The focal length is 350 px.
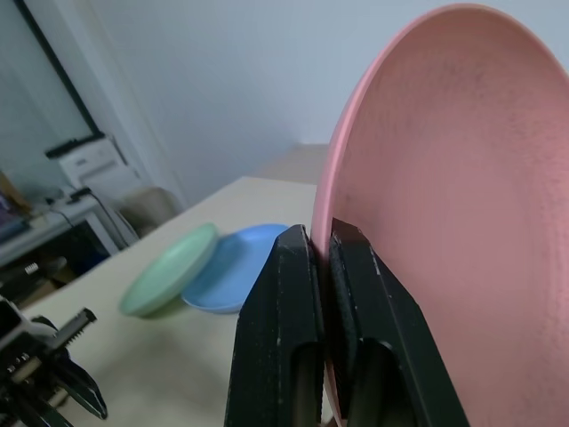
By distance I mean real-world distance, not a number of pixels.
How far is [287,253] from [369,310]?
2.1 centimetres

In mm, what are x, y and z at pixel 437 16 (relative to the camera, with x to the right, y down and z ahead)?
(52, -64, 113)

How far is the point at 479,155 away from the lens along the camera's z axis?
0.497 ft

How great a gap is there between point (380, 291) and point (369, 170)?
0.184 ft

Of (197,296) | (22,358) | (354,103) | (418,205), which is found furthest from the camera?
(197,296)

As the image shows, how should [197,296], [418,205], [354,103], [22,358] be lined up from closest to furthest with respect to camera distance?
[354,103] < [418,205] < [22,358] < [197,296]

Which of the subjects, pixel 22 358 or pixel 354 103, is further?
pixel 22 358

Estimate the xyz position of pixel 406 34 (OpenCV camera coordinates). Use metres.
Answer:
(0.039, -0.054, 0.105)

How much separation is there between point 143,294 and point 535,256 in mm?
530

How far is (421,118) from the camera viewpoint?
131 millimetres

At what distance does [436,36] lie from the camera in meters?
0.12

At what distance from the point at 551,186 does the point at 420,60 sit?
10.0 cm

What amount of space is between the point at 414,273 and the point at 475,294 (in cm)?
3.9

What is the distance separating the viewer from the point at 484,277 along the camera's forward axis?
146 mm

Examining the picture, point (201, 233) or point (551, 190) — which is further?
point (201, 233)

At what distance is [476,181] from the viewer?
149 millimetres

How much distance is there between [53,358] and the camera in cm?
25.0

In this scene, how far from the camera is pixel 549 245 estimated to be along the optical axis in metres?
0.16

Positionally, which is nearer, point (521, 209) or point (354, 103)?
point (354, 103)

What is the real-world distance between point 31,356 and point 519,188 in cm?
31.6

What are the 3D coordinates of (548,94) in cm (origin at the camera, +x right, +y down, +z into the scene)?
(12.3, -5.4, 15.7)

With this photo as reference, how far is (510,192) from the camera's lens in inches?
6.27

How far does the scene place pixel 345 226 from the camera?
8.2cm
